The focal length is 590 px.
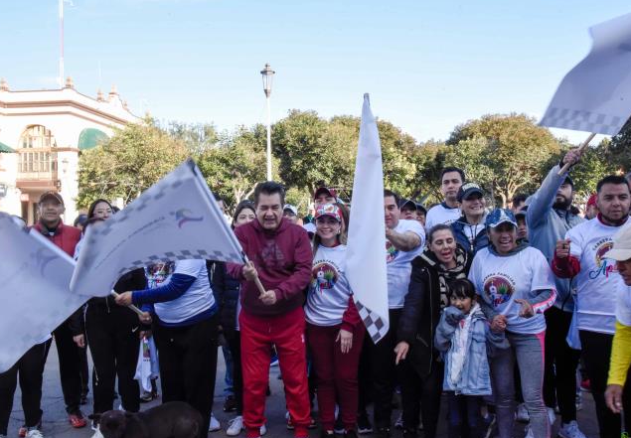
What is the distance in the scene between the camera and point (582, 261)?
4216 millimetres

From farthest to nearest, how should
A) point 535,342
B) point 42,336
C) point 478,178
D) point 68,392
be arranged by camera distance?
point 478,178 > point 68,392 > point 535,342 > point 42,336

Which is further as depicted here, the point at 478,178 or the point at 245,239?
the point at 478,178

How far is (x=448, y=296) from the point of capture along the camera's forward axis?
14.3 ft

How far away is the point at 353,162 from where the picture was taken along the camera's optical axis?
32743mm

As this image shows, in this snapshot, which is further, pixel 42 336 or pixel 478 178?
pixel 478 178

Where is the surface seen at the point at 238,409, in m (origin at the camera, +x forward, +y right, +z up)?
(5.39, -0.70, -1.75)

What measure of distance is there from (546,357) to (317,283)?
1996 millimetres

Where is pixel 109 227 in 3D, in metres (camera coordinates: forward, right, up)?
(3.24, -1.14, -0.05)

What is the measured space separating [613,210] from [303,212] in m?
25.8

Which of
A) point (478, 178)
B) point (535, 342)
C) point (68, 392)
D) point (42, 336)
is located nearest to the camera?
point (42, 336)

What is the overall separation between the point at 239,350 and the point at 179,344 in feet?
3.48

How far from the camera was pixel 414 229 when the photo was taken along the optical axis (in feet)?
16.0

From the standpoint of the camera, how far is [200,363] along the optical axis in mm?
4647

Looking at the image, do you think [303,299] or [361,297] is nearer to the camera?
[361,297]

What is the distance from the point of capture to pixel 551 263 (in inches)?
179

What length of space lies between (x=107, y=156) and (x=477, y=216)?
2898 centimetres

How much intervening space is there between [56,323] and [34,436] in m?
1.92

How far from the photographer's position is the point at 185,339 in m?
4.62

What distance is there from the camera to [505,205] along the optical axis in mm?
37577

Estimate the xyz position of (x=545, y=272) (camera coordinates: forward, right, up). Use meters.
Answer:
(4.10, 1.60, -0.37)

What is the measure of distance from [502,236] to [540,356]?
862 millimetres

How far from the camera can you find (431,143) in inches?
1816
